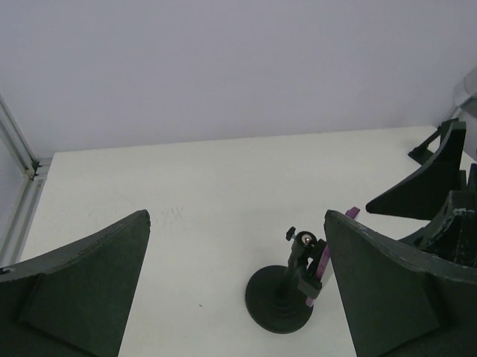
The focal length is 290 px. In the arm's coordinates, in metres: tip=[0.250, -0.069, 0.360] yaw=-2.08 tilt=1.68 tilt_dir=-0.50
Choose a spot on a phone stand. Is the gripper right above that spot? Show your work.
Phone stand: at (279, 301)
Going straight down, the gripper lands: below the picture
Error right in the picture ≈ 0.089 m
Error up in the picture ≈ 0.103 m
Picture right, in the arm's axes = (cos(yaw), sin(yaw)) = (cos(-2.08), sin(-2.08)) = (-0.487, -0.873)
Picture up, in the arm's axes = (-sin(yaw), cos(yaw)) = (0.873, -0.487)
Move = error right · picture right + error up · picture up = 0.089 · (-0.487, -0.873) + 0.103 · (0.873, -0.487) = (0.047, -0.128) m
Target = tip + move = (0.250, -0.069) + (0.047, -0.128) = (0.297, -0.197) m
Length of the move = √(0.047² + (-0.128)²) = 0.136 m
Lined up (within 0.02 m)? 0.136 ≥ 0.02, so no
